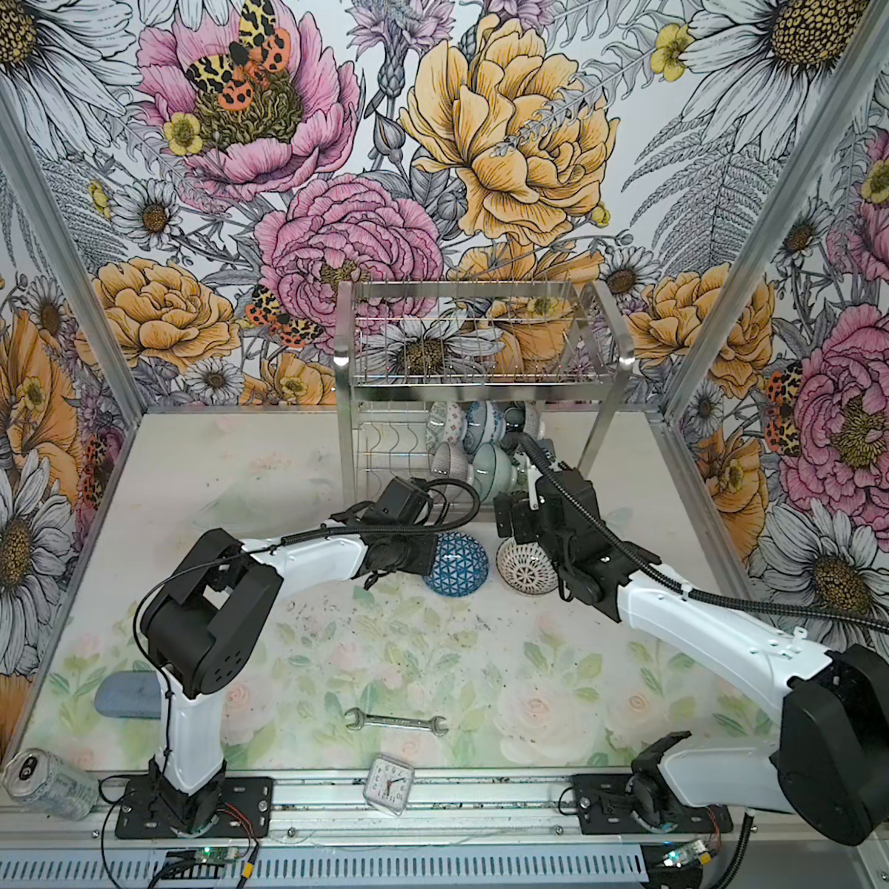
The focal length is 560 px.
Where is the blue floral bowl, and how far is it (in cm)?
(479, 413), 113.5 cm
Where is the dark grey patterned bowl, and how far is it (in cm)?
(513, 420), 114.1 cm
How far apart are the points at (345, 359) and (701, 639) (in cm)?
50.7
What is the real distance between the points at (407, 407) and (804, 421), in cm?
68.5
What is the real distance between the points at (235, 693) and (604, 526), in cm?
58.5
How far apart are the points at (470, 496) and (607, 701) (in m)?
0.382
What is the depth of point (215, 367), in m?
1.176
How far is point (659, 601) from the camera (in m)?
0.559
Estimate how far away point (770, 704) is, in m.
0.469
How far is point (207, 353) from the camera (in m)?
1.151
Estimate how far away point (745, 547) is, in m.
1.047
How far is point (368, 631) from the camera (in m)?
0.913
